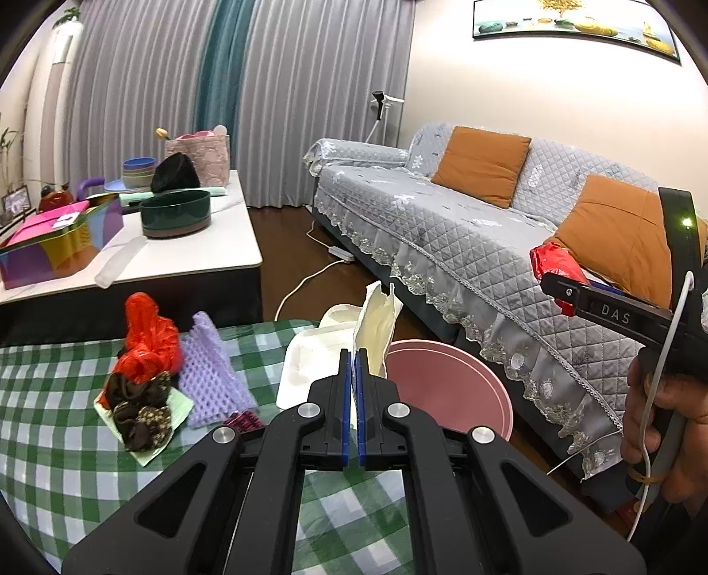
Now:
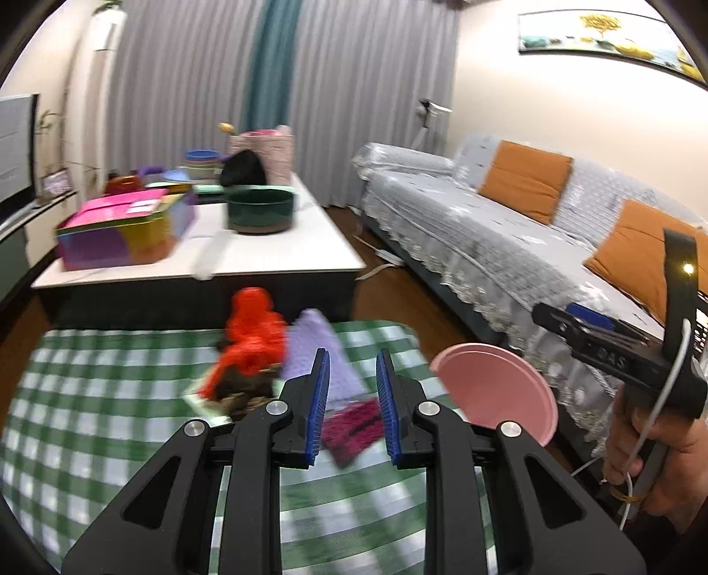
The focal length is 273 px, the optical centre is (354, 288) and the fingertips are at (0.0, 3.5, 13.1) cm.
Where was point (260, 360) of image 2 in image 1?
[148, 368]
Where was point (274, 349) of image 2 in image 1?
[161, 356]
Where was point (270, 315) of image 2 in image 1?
[162, 320]
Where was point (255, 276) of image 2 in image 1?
[152, 280]
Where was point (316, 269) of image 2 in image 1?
[214, 268]
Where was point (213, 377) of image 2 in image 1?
[107, 386]
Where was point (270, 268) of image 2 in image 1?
[168, 271]
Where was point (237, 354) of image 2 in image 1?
[125, 363]
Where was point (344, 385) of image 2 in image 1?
[230, 395]
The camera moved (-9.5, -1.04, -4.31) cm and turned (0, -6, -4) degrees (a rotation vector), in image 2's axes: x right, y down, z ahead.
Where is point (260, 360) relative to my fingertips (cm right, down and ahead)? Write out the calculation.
Same point in image 1: (148, 368)
Lens distortion: too large to triangulate
Estimated depth ≈ 28.8 cm
Right of the camera ≈ -10.5 cm
Down from the camera ≈ 8.1 cm
Offset = (right, down, depth) − fingertips = (-10.5, 8.1, 28.8) − (0.0, 3.5, 13.1) = (-10.5, 4.6, 15.7) cm
Between the fingers? no
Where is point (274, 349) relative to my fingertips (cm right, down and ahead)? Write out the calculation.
Same point in image 1: (161, 356)
Lens distortion: too large to triangulate
Estimated depth ≈ 30.3 cm
Right of the camera ≈ -9.3 cm
Down from the camera ≈ 7.1 cm
Offset = (right, down, depth) − fingertips = (-9.3, 7.1, 30.3) − (0.0, 3.5, 13.1) = (-9.3, 3.6, 17.2) cm
Between the fingers? no
